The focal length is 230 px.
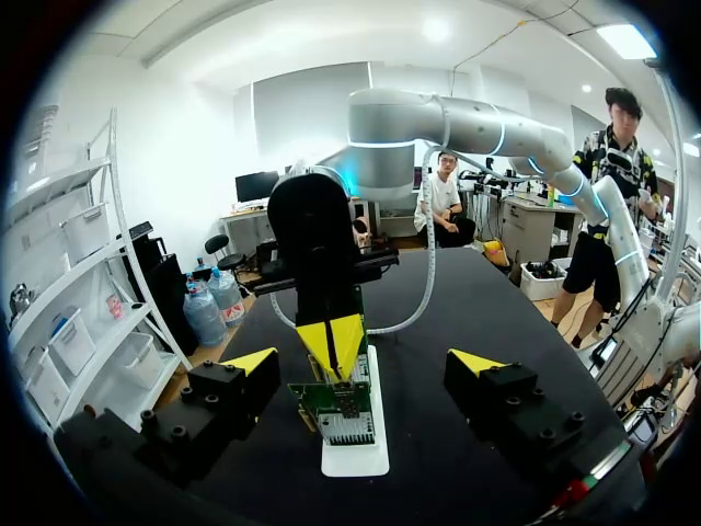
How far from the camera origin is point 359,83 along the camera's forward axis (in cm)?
227.1

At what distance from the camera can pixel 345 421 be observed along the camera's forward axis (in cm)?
17.7

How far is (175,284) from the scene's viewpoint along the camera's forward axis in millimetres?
1263

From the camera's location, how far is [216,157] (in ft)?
7.25

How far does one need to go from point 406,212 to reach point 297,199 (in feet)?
8.87

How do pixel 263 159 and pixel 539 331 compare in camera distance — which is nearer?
pixel 539 331

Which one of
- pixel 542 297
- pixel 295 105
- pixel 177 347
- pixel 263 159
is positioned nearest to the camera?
pixel 177 347

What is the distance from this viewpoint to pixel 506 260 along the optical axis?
160.7cm

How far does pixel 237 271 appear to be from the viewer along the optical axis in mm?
2710

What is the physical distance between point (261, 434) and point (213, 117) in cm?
325.3

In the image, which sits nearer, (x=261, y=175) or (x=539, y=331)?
(x=539, y=331)

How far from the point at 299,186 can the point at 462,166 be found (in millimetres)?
3108

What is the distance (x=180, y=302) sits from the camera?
50.59 inches

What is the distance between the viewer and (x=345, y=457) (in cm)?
20.9

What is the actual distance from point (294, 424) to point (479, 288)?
49.6cm

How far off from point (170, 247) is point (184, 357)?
1042mm

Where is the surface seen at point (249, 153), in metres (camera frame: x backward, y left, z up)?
(-2.666, 1.569, 1.595)

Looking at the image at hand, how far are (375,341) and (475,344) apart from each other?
186 mm

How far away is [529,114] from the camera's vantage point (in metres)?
2.13

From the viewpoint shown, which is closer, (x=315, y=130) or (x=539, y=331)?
(x=539, y=331)

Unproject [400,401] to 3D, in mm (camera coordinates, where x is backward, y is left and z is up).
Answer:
(-285, -55, -189)

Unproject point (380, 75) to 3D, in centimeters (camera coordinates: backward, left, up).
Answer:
(-220.1, -24.8, 249.4)

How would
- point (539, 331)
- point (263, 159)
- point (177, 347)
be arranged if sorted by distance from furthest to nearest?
1. point (263, 159)
2. point (177, 347)
3. point (539, 331)
